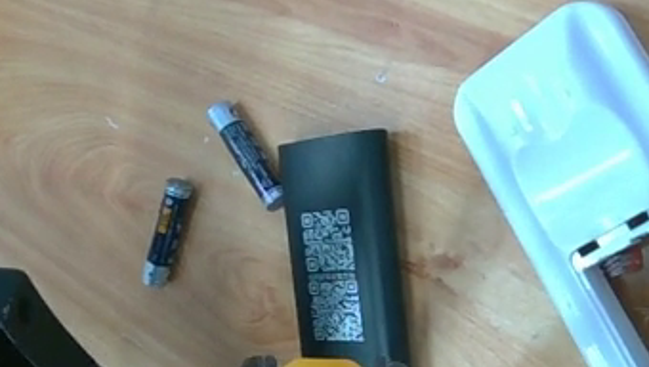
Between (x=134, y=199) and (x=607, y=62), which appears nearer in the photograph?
(x=607, y=62)

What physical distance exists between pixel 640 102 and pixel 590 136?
13 millimetres

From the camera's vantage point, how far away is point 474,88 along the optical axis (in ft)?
0.72

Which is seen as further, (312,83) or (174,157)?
(174,157)

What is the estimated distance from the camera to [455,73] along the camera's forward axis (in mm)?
241

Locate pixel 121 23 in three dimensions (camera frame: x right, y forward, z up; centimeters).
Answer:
(-7.9, 32.5, 6.1)

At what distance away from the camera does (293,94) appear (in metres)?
0.28

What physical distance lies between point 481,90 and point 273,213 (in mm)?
95

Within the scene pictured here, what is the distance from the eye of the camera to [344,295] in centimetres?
24.9

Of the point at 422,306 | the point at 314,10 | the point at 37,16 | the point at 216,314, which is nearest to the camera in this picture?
the point at 422,306

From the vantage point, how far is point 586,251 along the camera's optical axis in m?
0.20

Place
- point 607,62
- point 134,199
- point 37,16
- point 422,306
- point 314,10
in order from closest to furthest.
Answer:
point 607,62
point 422,306
point 314,10
point 134,199
point 37,16

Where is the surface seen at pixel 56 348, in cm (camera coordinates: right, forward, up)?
(-7.6, 22.9, -4.7)

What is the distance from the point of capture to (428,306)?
0.816 feet

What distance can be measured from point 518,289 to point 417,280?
3.3 centimetres

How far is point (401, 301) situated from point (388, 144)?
0.158ft

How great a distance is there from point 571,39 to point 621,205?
0.04 meters

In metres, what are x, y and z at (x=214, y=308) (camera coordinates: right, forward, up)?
(-0.041, 0.302, -0.047)

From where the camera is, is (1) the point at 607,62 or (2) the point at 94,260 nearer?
(1) the point at 607,62

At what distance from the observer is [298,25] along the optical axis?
275mm

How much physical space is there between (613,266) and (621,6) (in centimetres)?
6.6

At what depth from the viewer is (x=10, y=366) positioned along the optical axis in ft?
0.71

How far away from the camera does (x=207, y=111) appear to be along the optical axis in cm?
30.0
